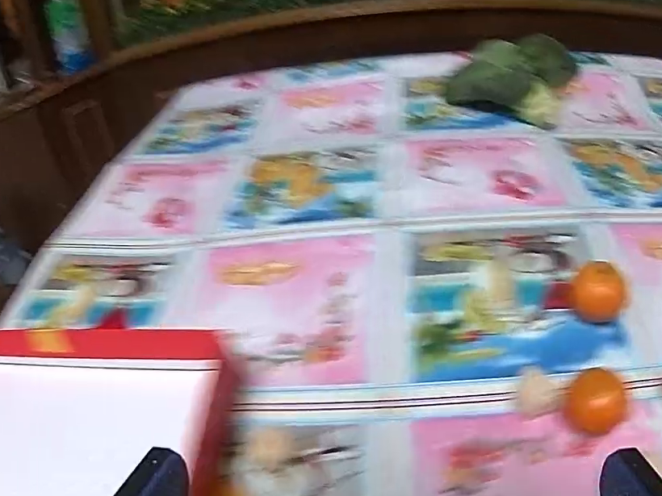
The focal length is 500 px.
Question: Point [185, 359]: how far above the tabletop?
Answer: 2 cm

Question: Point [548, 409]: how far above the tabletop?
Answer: 0 cm

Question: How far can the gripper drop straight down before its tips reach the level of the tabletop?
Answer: 9 cm

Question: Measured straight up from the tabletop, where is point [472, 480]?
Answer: 0 cm

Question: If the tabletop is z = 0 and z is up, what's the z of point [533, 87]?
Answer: 4 cm

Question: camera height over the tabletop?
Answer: 20 cm

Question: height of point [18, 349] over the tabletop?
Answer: 3 cm

